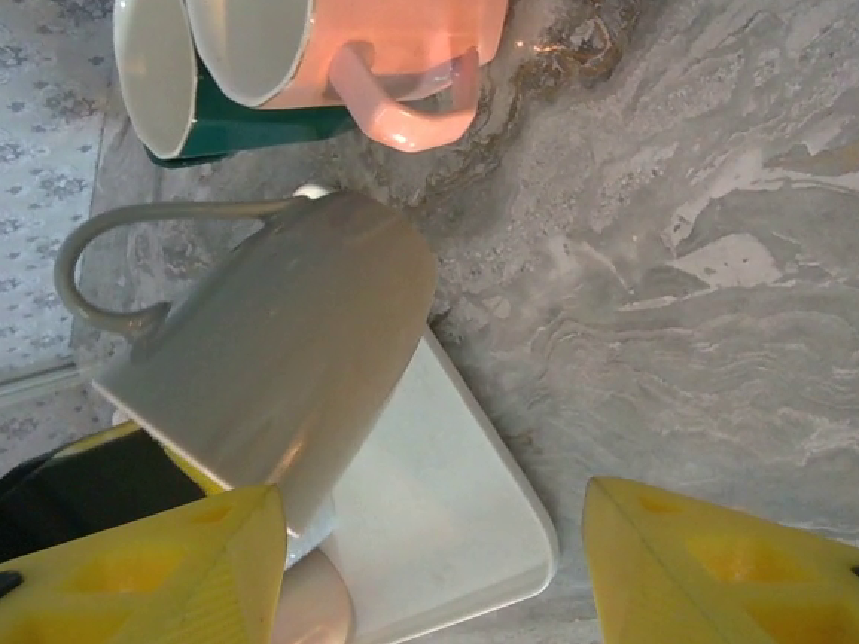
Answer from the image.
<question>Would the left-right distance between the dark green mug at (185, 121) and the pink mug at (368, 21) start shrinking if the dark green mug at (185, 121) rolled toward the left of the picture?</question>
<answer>No</answer>
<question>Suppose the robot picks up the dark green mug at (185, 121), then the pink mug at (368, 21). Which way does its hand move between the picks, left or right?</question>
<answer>Right</answer>
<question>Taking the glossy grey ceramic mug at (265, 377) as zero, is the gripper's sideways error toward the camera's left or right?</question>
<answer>Right</answer>
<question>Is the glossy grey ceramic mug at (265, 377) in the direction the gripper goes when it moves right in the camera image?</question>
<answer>No</answer>
